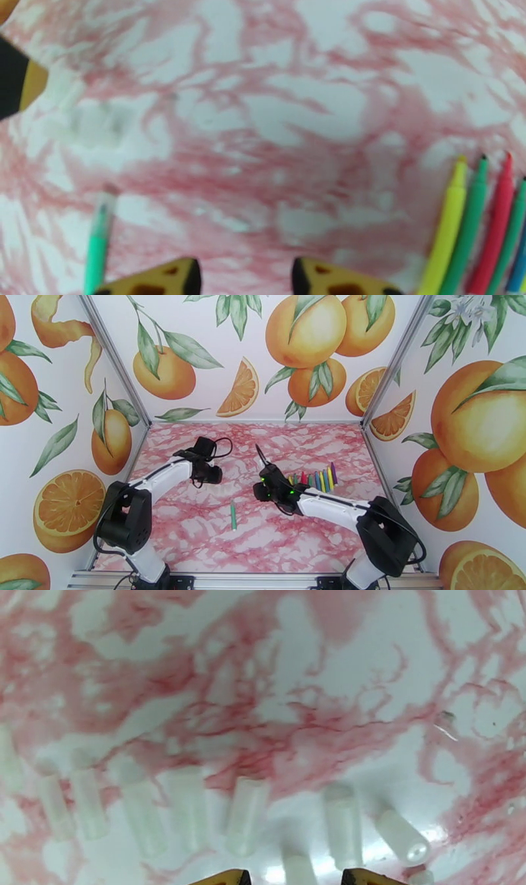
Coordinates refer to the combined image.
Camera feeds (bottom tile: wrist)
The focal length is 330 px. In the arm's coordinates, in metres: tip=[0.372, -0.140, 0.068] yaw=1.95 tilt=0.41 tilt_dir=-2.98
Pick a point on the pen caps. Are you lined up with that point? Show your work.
Pen caps: pixel (246, 816)
Going straight down, the gripper lands at: (288, 814)
Gap right in the image ≈ -0.020 m
Gap up in the image ≈ -0.001 m
Image right, in the arm's axes = (cos(yaw), sin(yaw)) = (cos(1.95), sin(1.95)) = (-0.370, 0.929)
Image up, in the arm's axes = (-sin(yaw), cos(yaw)) = (-0.929, -0.370)
Move = gap right × image right + gap up × image up = -0.020 × (-0.370, 0.929) + (-0.001) × (-0.929, -0.370) = (0.008, -0.018) m
Goal = tip + move = (0.372, -0.140) + (0.008, -0.018) = (0.380, -0.158) m
Distance to move = √(0.008² + (-0.018)²) = 0.01970 m
Lined up (within 0.02 m)? 0.01970 < 0.02, so yes
